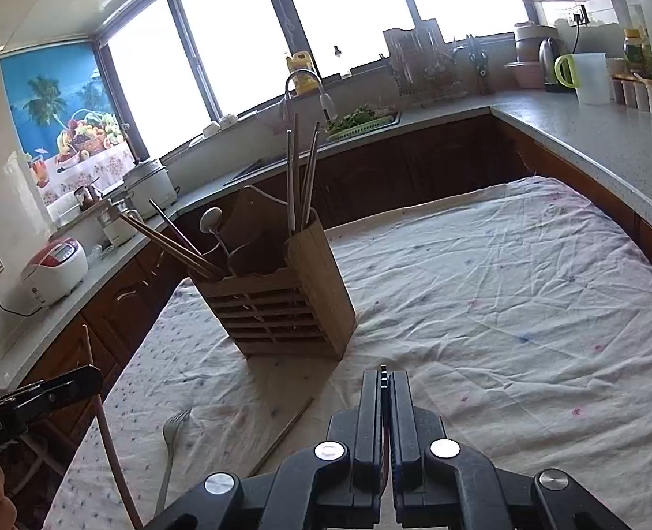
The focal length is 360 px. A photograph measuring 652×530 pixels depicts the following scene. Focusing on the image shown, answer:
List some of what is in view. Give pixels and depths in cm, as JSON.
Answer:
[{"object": "loose fork again", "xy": [172, 439], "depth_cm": 34.1}]

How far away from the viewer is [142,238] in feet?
4.653

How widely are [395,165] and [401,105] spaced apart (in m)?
0.488

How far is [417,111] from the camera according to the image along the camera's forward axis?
1.419 metres

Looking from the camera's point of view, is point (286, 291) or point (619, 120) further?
point (619, 120)

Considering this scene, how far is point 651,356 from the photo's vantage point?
192 millimetres

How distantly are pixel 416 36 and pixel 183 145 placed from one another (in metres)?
1.645

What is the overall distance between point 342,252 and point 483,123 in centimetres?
90.9

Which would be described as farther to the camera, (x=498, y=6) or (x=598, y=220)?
(x=498, y=6)

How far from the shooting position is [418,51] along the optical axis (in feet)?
4.443

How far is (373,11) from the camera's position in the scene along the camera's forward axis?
5.244ft

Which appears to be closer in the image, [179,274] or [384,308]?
[384,308]

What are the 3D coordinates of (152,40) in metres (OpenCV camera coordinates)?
(-1.252, -1.537, 1.874)

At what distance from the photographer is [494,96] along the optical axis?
4.254 feet

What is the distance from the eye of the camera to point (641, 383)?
0.594 ft

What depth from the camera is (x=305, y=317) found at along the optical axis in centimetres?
35.3

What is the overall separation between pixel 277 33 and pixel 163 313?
1.819 metres

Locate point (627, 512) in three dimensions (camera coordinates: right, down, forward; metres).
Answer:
(0.178, 0.152, 0.116)
